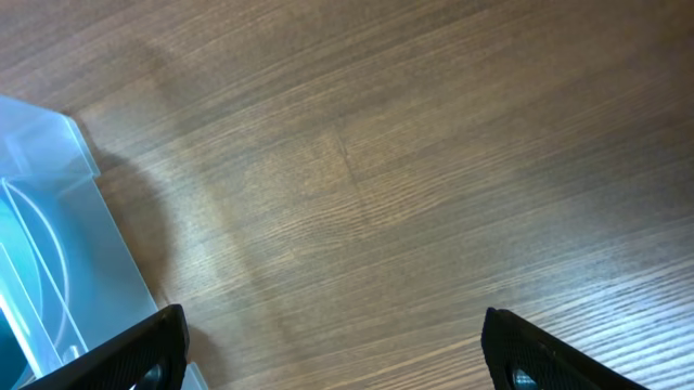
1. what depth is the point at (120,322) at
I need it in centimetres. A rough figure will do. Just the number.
29
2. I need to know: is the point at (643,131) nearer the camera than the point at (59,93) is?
Yep.
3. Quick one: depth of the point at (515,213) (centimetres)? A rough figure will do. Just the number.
30
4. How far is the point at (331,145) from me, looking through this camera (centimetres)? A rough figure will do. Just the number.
31
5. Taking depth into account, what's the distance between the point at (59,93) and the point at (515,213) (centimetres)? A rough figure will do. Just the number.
44
